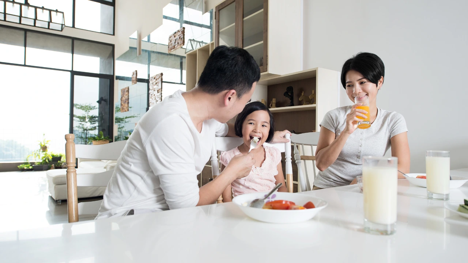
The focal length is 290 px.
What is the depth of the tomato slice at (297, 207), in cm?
62.2
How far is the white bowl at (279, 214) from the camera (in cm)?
59.9
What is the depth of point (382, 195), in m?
0.542
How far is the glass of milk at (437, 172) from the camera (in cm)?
85.4
